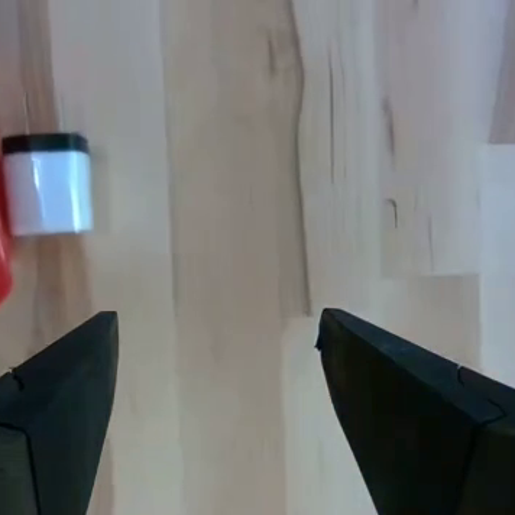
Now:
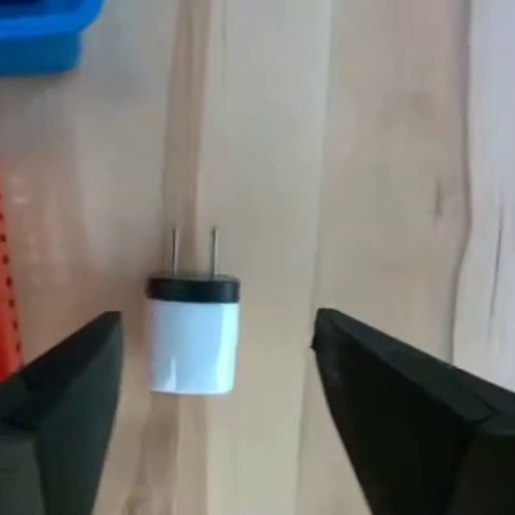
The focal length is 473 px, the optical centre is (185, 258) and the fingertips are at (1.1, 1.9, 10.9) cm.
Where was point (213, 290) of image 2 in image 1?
[58, 137]
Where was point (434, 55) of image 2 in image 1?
out of view
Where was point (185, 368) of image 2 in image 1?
[44, 206]
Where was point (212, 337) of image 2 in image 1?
[63, 178]
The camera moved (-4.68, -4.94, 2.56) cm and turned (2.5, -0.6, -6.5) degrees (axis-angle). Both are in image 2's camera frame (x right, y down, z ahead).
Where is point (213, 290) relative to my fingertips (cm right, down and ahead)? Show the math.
Match in image 1: (58, 137)
Lens distortion: small
With the camera's turn undone = (58, 137) rotated by (-2.5, 0.6, 6.5) degrees = (78, 146)
Disparity in y = 146 - 290 = -144 px
Pixels from centre = 146 - 258 = -112 px
Depth = (focal length * move down - pixels from centre * move ahead) / disparity = (473 * (-4.94) - (-112) * 2.56) / (-144) = (-2336.62 - (-286.72)) / (-144) = -2049.9 / (-144) = 14.2 cm
Right of the camera = (x - centre x) * depth / focal length = (213 - 185) * 14.2 / 473 = 0.8 cm
Down from the camera = (y - centre y) * depth / focal length = (290 - 258) * 14.2 / 473 = 1.0 cm
Offset = (right, down, depth) - fingertips = (0.8, 1.0, 14.2) - (1.1, 1.9, 10.9) = (-0.3, -0.9, 3.3) cm
Between the fingers? no
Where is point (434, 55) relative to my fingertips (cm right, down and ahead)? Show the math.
Match in image 1: out of view, so can't triangulate
Depth ~ 17.2 cm
Right of the camera ~ 9.2 cm
Down from the camera ~ -7.5 cm
Offset = (right, down, depth) - fingertips = (9.2, -7.5, 17.2) - (1.1, 1.9, 10.9) = (8.1, -9.4, 6.3) cm
Between the fingers? no
